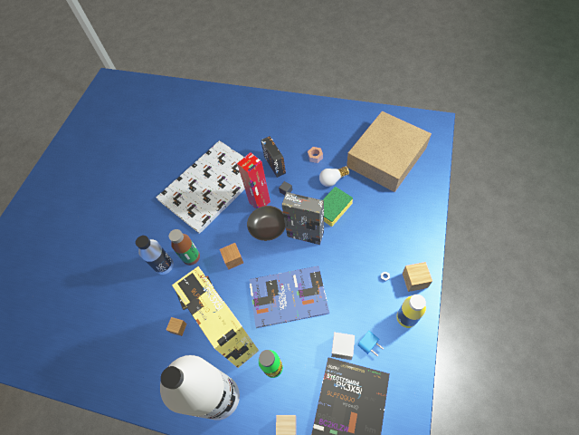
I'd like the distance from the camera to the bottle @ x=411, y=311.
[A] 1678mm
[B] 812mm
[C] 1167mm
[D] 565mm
B
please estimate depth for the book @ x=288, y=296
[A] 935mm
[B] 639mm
A
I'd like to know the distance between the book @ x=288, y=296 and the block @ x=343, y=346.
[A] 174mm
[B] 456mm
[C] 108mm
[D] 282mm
A
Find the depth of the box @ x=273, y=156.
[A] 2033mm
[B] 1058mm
B
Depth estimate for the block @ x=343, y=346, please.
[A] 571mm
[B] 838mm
B
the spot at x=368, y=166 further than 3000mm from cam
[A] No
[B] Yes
A
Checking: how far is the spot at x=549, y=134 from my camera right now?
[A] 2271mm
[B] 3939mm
A
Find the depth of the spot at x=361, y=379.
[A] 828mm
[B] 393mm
A
